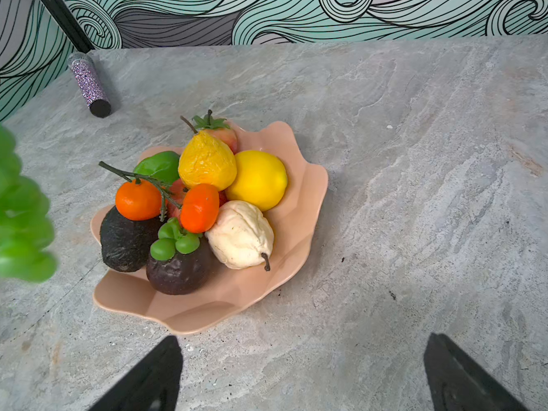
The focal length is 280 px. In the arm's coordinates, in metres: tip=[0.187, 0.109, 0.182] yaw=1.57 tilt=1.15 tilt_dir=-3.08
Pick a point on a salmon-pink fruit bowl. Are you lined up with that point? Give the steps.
Salmon-pink fruit bowl: at (250, 287)
Going straight down, the gripper lands at: (328, 397)
Offset right in the picture ≈ -0.065 m
Offset up in the picture ≈ 0.077 m
Picture right, in the arm's axes = (cos(yaw), sin(yaw)) = (cos(1.57), sin(1.57)) = (0.001, 1.000)
Picture up, in the arm's axes = (-sin(yaw), cos(yaw)) = (-1.000, 0.001)
Move = offset right · picture right + offset up · picture up = -0.065 · (0.001, 1.000) + 0.077 · (-1.000, 0.001) = (-0.077, -0.065) m
Target = tip + move = (0.187, 0.109) + (-0.077, -0.065) = (0.110, 0.044) m
Length of the move = √((-0.077)² + (-0.065)²) = 0.101 m
Lined up (within 0.02 m)? 0.101 ≥ 0.02, so no
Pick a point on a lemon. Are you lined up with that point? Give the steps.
Lemon: at (260, 178)
Going straight down, the gripper lands at: (328, 397)
Offset right in the picture ≈ -0.058 m
Offset up in the picture ≈ 0.177 m
Picture right, in the arm's axes = (cos(yaw), sin(yaw)) = (cos(1.57), sin(1.57)) = (0.001, 1.000)
Picture up, in the arm's axes = (-sin(yaw), cos(yaw)) = (-1.000, 0.001)
Move = offset right · picture right + offset up · picture up = -0.058 · (0.001, 1.000) + 0.177 · (-1.000, 0.001) = (-0.177, -0.058) m
Target = tip + move = (0.187, 0.109) + (-0.177, -0.058) = (0.010, 0.051) m
Length of the move = √((-0.177)² + (-0.058)²) = 0.186 m
Lined up (within 0.02 m)? 0.186 ≥ 0.02, so no
